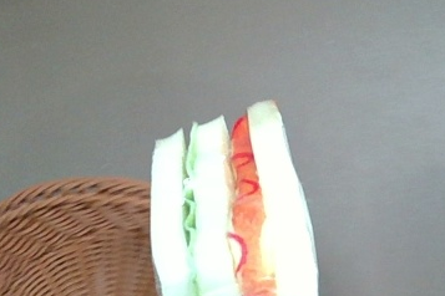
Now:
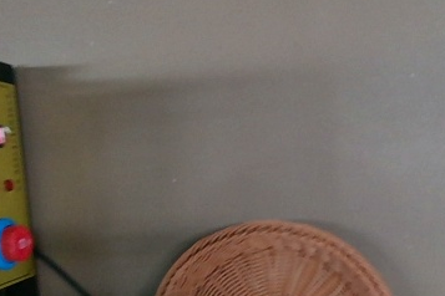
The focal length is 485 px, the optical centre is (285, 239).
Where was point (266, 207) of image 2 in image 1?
[81, 175]
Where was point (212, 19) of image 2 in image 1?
out of view
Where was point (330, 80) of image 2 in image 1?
out of view
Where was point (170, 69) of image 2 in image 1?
out of view
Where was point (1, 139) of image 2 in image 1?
out of view
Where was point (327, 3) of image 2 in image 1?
out of view
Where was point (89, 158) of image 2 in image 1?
out of view
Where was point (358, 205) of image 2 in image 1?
hidden
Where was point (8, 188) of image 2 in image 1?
out of view
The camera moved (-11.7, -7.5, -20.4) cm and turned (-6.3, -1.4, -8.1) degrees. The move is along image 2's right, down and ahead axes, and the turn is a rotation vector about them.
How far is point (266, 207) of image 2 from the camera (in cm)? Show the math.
Same point in image 1: (81, 175)
Lens distortion: small
Corrected for the turn = (81, 175) rotated by (6.3, 1.4, 8.1) degrees = (105, 93)
Disparity in x = 105 - 266 = -161 px
Pixels from centre = 105 - 285 = -180 px
Depth = (focal length · move right - pixels from centre · move ahead) / disparity = (485 · (-11.7) - (-180) · (-20.4)) / (-161) = (-5674.5 - 3672) / (-161) = -9346.5 / (-161) = 58.1 cm
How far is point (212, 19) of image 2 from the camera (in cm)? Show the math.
Same point in image 1: out of view, so can't triangulate
Estimated depth ≈ 55.0 cm
